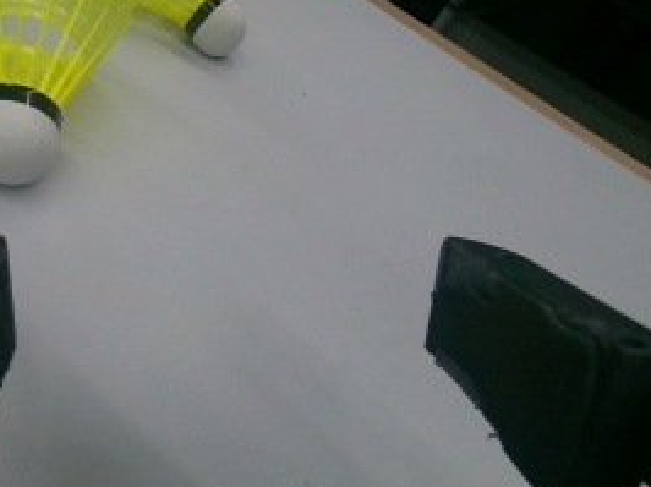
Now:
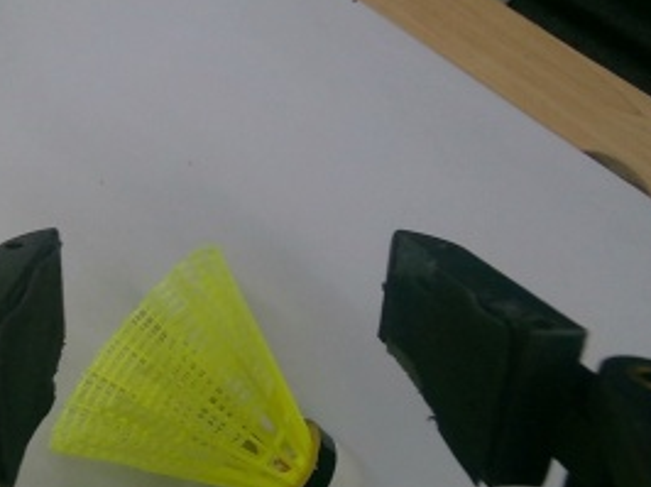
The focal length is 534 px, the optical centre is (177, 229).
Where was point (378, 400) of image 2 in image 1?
[258, 43]
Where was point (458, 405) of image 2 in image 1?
on the gripper
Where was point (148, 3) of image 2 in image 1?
out of view
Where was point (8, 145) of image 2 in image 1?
out of view
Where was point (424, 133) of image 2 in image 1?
out of view
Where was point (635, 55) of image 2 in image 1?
hidden
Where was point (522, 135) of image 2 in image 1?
out of view
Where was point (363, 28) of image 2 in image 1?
out of view
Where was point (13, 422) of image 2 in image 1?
on the gripper
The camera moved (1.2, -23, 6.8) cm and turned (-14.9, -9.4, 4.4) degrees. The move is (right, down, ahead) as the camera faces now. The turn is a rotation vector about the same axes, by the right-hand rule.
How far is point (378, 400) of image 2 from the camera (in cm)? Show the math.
Same point in image 1: (258, 43)
Lens distortion: small
Without the rotation = (258, 43) rotated by (14.9, 9.4, -4.4) degrees = (347, -156)
Disparity in y = -156 - 400 = -556 px
Pixels from centre = -156 - 229 = -385 px
Depth = (focal length · move down - pixels from centre · move ahead) / disparity = (534 · (-23) - (-385) · 6.8) / (-556) = (-12282 - (-2618)) / (-556) = -9664 / (-556) = 17.4 cm
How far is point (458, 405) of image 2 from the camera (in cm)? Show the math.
Same point in image 1: it moves with the camera, so can't triangulate
Estimated depth ≈ 8.0 cm
